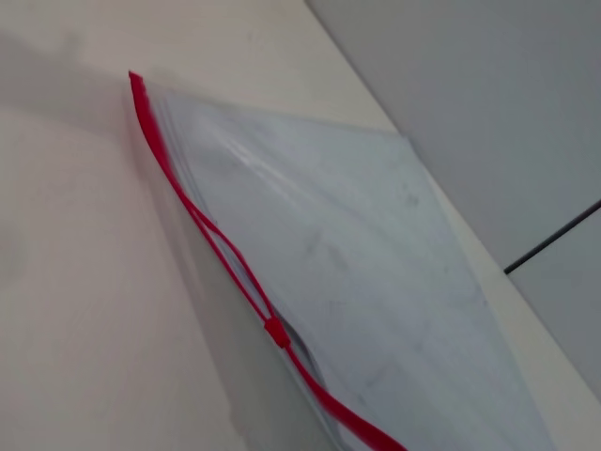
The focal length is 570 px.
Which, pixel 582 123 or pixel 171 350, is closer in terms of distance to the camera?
pixel 171 350

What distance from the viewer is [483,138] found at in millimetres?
404

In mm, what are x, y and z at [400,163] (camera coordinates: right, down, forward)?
(71, -48, 431)

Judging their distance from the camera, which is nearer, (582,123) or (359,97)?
(582,123)

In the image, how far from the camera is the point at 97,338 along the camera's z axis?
25.0 centimetres

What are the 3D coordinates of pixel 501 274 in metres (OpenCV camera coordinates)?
(0.140, 0.034, 0.409)

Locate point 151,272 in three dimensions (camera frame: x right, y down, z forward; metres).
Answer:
(-0.076, 0.022, 0.281)

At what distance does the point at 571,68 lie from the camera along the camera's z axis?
0.35 m

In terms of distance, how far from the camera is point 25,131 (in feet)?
0.97

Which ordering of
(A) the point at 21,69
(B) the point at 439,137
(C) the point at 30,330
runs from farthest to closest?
(B) the point at 439,137
(A) the point at 21,69
(C) the point at 30,330

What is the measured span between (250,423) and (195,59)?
24.7 cm

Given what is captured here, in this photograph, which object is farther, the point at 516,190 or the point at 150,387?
the point at 516,190

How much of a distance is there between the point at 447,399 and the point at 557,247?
13.7 cm

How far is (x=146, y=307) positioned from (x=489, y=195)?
10.15 inches

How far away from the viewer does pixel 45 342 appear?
0.786 feet

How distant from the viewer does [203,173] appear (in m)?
0.33

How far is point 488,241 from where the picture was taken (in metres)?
0.42

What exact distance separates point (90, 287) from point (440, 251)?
0.762ft

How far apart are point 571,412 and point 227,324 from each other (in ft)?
0.75

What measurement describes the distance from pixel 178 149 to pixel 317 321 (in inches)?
5.08

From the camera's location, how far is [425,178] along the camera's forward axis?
43.5 centimetres

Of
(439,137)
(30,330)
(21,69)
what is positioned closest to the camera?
(30,330)

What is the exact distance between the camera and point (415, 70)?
16.98 inches
